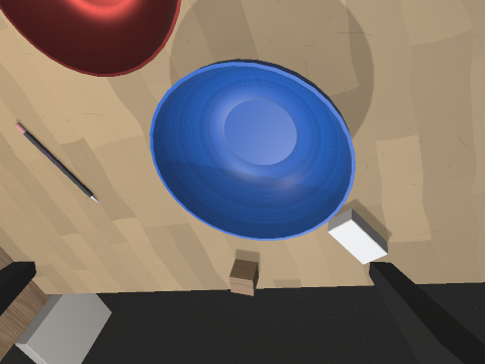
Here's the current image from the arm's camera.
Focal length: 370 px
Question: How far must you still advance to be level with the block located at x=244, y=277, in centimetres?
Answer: Approximately 32.5 centimeters.

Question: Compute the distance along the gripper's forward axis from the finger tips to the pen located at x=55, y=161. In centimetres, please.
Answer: Approximately 36.6 centimeters.

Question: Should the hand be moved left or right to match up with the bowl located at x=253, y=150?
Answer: Right.

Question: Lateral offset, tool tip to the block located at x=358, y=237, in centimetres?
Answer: Right 14.5 centimeters.

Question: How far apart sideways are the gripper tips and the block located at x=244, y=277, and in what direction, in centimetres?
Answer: Right 2.2 centimeters.

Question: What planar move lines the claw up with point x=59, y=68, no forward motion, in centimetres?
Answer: Left 18.1 centimeters, up 6.3 centimeters.

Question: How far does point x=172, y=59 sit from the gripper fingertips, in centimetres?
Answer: Approximately 28.8 centimeters.

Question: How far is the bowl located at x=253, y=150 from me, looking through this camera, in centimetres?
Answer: Approximately 38.9 centimeters.

